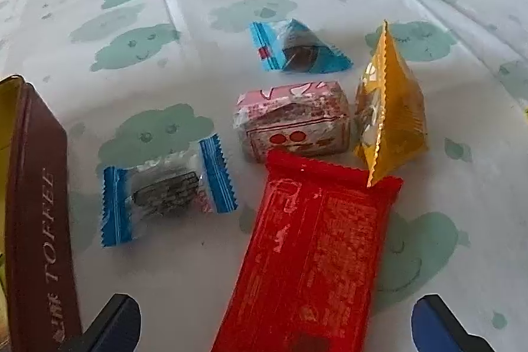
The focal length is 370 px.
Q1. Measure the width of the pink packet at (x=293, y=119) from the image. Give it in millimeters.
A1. Roughly 32 millimeters.

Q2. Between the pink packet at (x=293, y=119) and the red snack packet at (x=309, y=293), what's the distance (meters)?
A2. Roughly 0.072 meters.

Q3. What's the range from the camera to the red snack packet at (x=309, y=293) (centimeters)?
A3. Roughly 13.4 centimeters.

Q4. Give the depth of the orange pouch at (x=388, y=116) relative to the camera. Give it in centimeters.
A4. Roughly 14.2 centimeters.

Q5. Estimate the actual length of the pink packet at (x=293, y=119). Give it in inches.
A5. Roughly 1.9 inches.

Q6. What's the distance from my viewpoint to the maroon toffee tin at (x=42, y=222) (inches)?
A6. Roughly 5.4 inches.

